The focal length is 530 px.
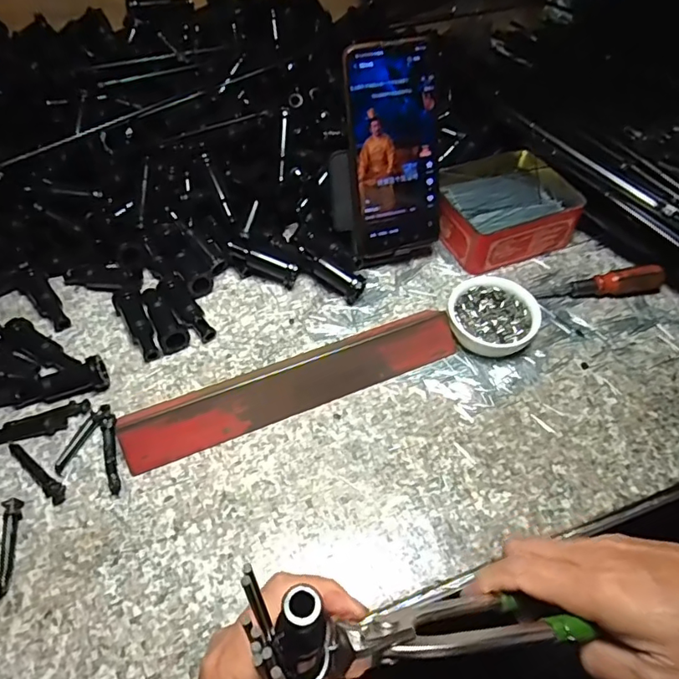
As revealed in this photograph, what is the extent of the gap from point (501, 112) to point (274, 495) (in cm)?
42.4

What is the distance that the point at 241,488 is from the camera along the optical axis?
0.363m

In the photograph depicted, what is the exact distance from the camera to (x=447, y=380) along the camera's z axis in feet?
1.380

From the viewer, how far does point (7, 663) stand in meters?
0.298

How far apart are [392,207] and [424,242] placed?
0.154 ft

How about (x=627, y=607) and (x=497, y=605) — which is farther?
(x=497, y=605)

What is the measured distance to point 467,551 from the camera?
13.37 inches

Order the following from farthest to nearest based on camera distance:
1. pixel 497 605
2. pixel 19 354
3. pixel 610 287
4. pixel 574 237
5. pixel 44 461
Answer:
1. pixel 574 237
2. pixel 610 287
3. pixel 19 354
4. pixel 44 461
5. pixel 497 605

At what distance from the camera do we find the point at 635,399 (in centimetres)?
41.4

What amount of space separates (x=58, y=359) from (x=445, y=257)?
0.348m

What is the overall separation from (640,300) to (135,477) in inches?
17.50

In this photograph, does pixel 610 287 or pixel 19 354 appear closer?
pixel 19 354

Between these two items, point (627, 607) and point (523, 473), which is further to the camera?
point (523, 473)

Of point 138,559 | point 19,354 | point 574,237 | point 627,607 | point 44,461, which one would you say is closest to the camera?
point 627,607

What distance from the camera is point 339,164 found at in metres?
0.445

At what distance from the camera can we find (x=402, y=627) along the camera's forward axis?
0.232 metres

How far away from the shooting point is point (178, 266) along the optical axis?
0.474 metres

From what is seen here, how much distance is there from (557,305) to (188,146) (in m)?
0.369

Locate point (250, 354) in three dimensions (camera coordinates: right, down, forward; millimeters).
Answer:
(-73, 12, 434)

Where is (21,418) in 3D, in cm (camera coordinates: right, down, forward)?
(-23.4, 5.8, 39.2)

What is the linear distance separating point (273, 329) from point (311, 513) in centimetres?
16.1

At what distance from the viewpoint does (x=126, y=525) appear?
346 millimetres

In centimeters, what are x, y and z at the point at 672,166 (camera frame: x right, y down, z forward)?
(28.7, -14.9, 45.8)
